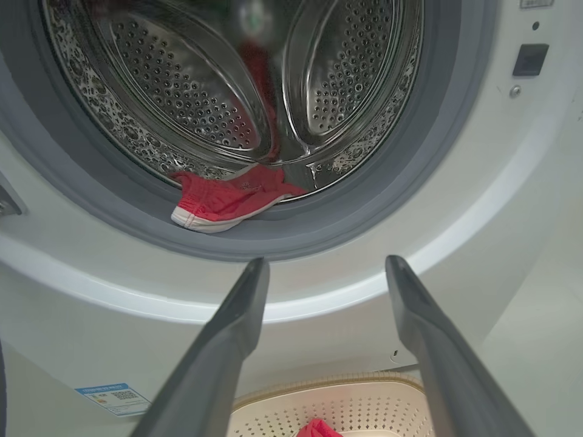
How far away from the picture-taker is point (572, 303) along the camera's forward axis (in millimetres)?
517

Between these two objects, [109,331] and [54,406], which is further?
[54,406]

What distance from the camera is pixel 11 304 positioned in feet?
0.86

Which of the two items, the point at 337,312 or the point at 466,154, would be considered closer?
the point at 466,154

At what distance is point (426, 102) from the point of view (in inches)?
8.27

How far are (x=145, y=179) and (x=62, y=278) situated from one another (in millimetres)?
103

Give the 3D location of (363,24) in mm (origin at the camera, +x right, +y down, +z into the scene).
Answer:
(108, -294, 433)

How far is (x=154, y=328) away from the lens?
0.30 meters

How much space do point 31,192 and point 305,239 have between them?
204 mm

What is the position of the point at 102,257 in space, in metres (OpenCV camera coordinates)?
(-0.158, 0.033, 0.263)

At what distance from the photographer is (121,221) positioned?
242 mm

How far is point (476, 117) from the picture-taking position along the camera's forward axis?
206 mm

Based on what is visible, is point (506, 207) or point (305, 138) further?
point (305, 138)

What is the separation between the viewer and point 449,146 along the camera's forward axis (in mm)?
220

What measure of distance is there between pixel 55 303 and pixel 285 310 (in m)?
0.20

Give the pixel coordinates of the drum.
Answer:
[189,91]

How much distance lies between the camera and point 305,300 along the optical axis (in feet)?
1.05

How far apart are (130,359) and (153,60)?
0.39 metres
